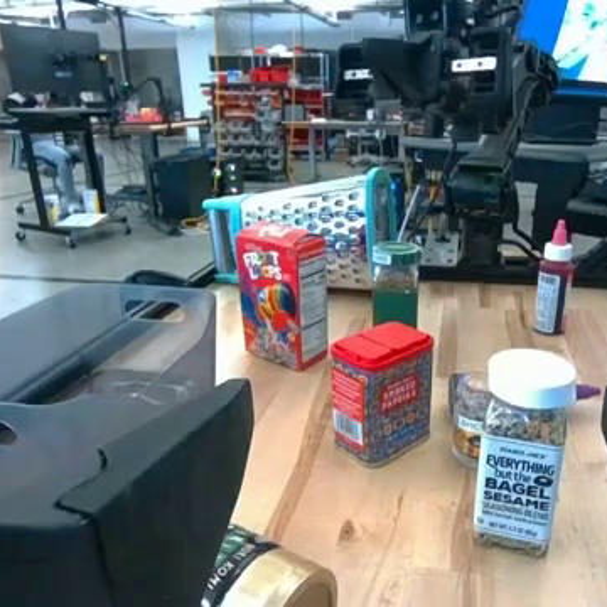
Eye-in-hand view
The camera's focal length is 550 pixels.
- If the image were mirrored left to right before planning, on which side, left or right, would the seasoning jar appear?
- Left
- Was the camera aimed too far right to have the seasoning jar centred?
- No
